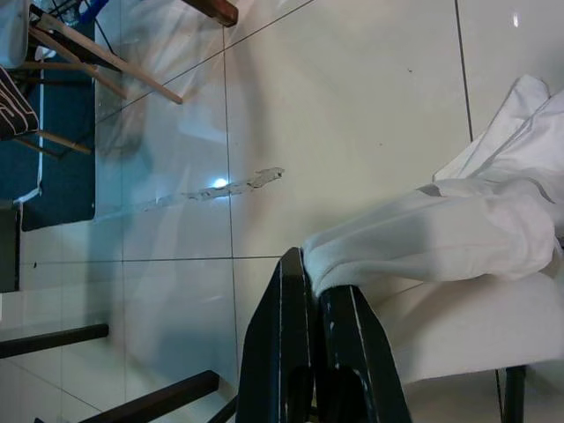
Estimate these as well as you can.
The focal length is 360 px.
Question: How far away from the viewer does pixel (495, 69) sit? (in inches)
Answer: 24.7 in

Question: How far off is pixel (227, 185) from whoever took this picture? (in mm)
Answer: 1001 mm

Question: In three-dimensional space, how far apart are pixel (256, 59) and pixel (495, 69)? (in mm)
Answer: 579 mm

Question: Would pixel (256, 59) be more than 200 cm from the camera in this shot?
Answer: nope

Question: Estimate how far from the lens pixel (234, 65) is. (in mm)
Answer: 1009 mm

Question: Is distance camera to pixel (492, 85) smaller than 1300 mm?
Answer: yep

